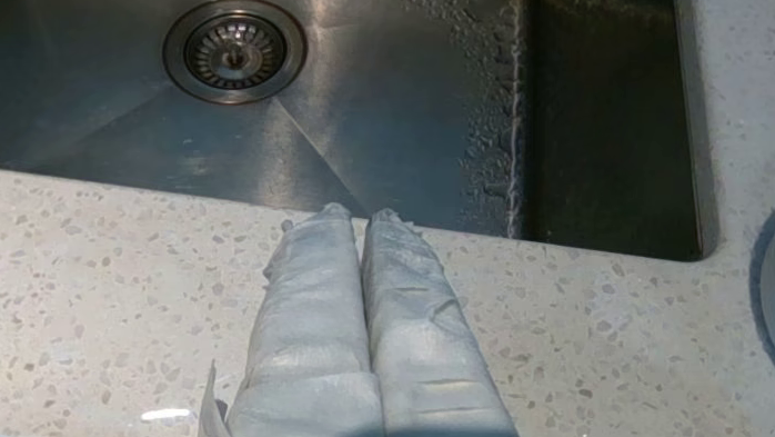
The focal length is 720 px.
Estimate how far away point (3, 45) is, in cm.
60.1
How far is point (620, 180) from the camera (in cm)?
34.3
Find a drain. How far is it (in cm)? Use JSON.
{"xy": [234, 45], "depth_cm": 59.5}
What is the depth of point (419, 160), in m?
0.534
